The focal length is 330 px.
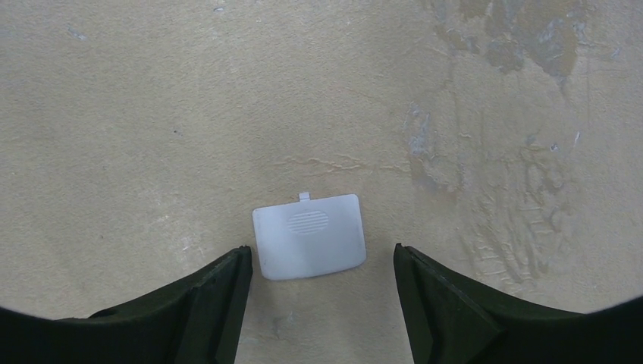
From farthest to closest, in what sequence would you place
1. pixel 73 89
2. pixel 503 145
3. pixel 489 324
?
pixel 503 145, pixel 73 89, pixel 489 324

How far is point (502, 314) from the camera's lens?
0.06m

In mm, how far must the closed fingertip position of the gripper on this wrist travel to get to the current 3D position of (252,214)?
36

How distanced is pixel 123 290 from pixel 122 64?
0.10 metres

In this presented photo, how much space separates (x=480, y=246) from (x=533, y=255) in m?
0.03

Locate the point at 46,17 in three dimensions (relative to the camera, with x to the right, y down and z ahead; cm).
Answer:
(-11.4, -6.9, 13.3)

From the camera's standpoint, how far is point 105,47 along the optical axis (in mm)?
136

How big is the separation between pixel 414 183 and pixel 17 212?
0.583ft

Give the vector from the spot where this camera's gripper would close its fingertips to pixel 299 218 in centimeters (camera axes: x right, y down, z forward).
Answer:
(-1.1, -1.2, 0.1)

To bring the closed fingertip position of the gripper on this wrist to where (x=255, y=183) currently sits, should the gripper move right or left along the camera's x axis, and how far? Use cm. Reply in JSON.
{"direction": "left", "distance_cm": 3.1}

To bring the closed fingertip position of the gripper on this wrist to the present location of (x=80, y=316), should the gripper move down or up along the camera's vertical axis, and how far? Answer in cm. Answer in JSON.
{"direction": "down", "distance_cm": 3.4}

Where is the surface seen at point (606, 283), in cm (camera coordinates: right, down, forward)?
(15.3, 5.3, 17.9)

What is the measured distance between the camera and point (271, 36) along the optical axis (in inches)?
5.64

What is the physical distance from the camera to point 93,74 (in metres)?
0.14

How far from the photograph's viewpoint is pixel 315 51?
0.479 feet

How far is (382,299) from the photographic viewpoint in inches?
6.49

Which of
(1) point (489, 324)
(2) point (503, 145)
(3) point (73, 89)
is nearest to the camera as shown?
(1) point (489, 324)

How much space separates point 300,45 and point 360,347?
0.15 metres

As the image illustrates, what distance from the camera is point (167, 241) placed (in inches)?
5.89

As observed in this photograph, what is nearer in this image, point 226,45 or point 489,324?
point 489,324

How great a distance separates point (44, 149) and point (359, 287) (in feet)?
0.51

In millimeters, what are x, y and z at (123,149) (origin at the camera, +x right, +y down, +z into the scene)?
(-89, -16, 143)

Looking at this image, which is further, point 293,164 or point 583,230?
point 583,230

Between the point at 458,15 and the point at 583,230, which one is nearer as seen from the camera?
the point at 458,15

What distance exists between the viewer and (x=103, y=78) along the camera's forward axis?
0.453ft

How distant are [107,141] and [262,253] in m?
0.08

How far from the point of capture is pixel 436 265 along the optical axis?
0.360 ft
